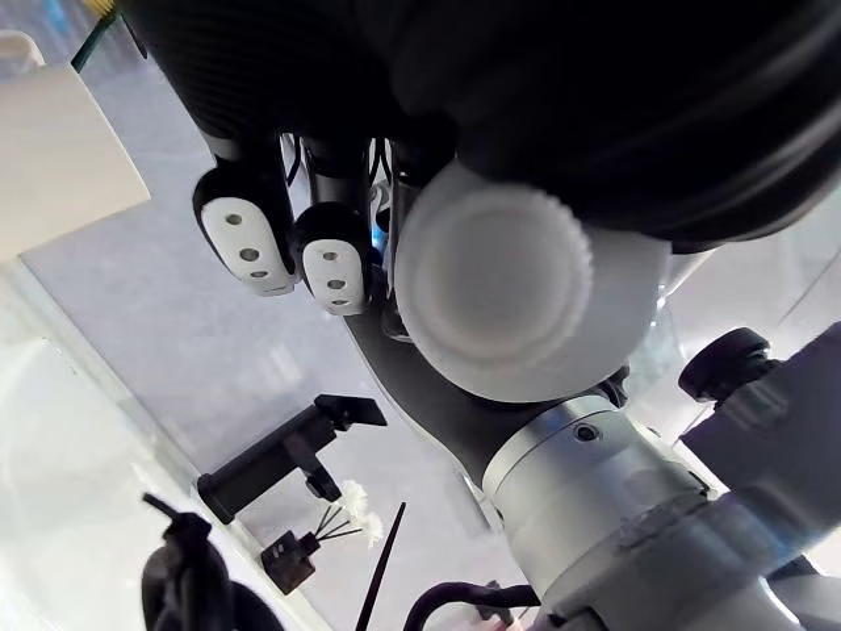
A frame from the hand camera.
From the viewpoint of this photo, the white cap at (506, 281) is 6.7 cm away.
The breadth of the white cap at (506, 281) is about 4.6 cm.
